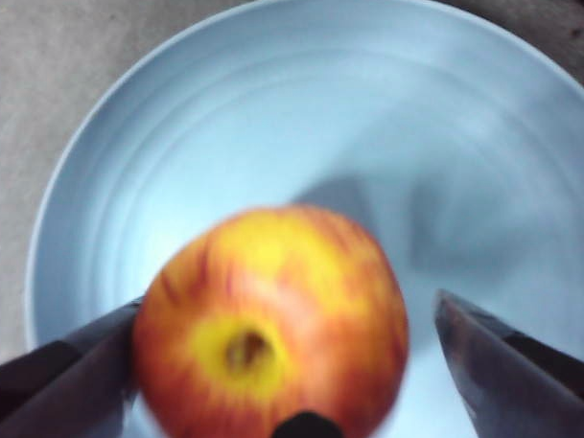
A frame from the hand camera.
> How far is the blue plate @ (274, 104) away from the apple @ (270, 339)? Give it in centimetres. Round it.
9 cm
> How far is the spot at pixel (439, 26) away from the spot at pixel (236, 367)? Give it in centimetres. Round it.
11 cm
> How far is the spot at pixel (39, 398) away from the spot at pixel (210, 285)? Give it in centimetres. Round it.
4 cm
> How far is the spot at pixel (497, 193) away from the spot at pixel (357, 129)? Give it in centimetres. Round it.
5 cm
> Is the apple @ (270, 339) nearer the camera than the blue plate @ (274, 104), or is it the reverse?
the apple
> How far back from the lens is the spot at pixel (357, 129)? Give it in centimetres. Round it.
15 cm
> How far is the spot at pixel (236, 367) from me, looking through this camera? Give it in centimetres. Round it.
9 cm
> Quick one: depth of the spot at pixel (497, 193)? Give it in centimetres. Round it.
14 cm
